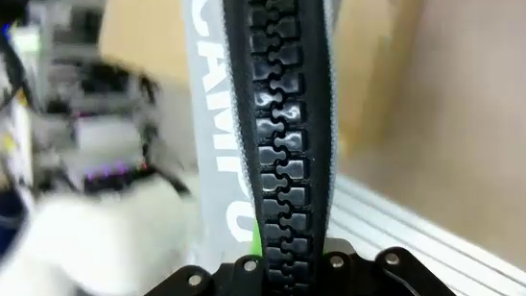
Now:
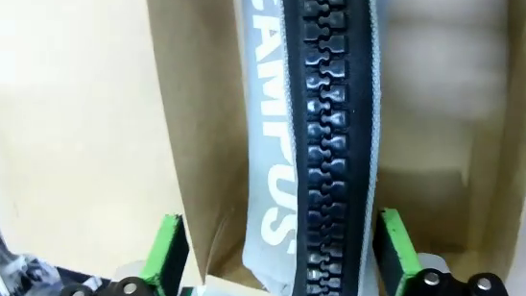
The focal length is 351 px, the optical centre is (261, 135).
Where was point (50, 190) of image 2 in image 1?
[150, 16]
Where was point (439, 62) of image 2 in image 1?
out of view
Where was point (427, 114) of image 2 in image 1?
[361, 26]
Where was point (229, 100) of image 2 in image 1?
out of view
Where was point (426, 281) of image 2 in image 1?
on the gripper
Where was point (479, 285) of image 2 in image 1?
on the gripper
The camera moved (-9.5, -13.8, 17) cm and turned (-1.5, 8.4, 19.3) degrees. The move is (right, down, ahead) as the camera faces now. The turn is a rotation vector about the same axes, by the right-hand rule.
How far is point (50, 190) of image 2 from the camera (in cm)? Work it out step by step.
In image 1: (150, 16)
Lens distortion: too large to triangulate
Depth: about 22.2 cm
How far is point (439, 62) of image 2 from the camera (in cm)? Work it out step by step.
In image 1: out of view, so can't triangulate
Depth: about 19.0 cm
